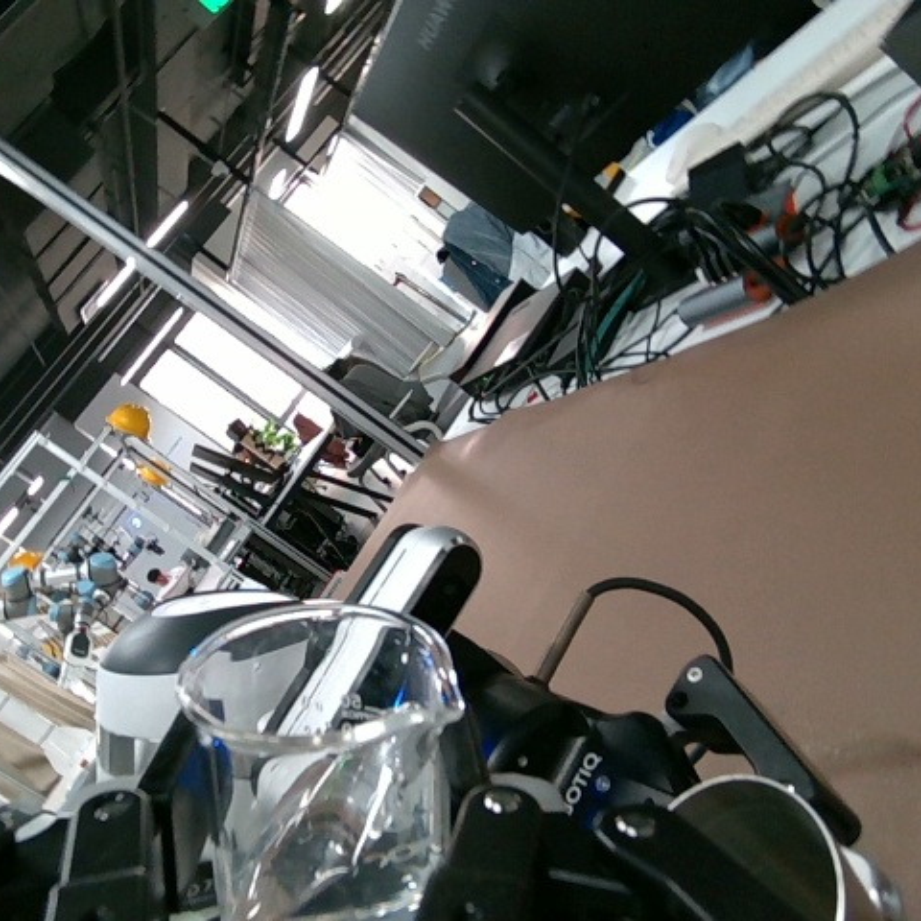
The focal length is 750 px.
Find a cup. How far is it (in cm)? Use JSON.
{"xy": [319, 705], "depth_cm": 16.2}
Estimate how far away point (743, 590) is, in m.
0.434
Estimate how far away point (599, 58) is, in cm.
78.2
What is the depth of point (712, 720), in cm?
27.6
